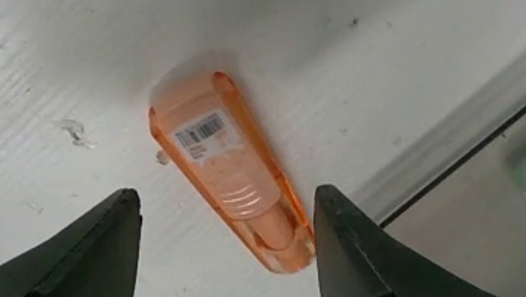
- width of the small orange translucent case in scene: 1.0 inches
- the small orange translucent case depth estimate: 7.0 inches
